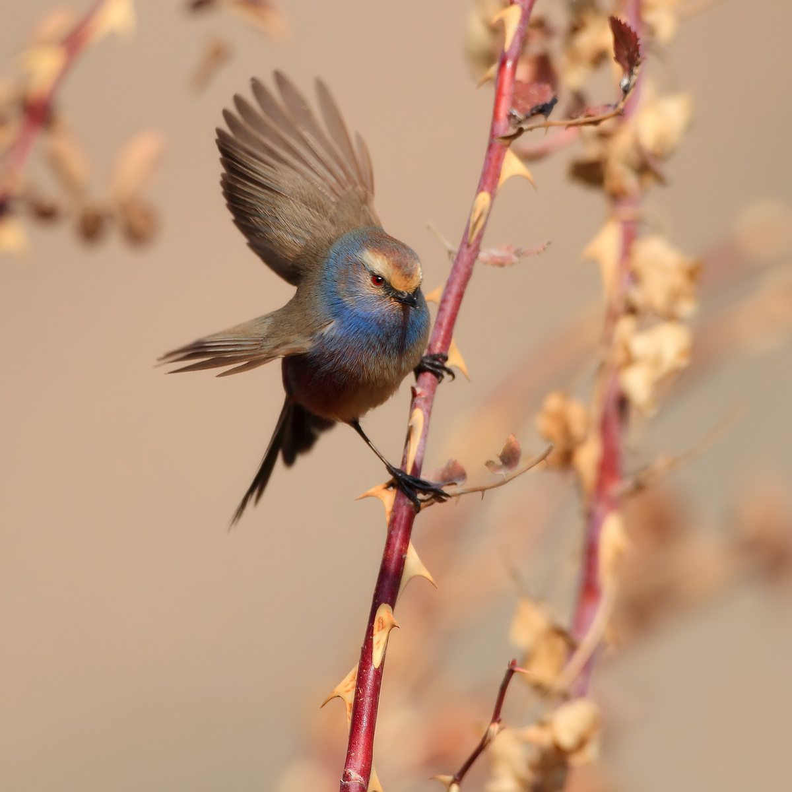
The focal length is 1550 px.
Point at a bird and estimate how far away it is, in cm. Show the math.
Pixel: (328, 274)
Endpoints: (277, 71), (416, 505)
Apparent size = √((416 - 277)² + (505 - 71)²) = 456 px
True size ≈ 10.0 cm
Depth = focal length · true size / apparent size = 1550 · 10.0 / 456 = 34.0 cm
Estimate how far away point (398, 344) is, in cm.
34.1
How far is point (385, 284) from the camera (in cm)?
34.7
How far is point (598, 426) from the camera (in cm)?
26.7
